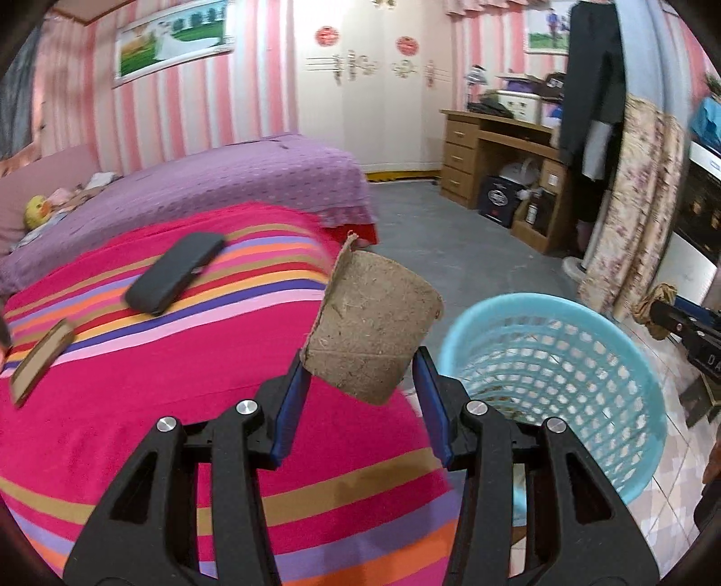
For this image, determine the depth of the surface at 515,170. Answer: 1.632 m
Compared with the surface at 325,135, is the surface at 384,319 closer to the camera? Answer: yes
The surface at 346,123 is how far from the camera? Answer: 2.126 m
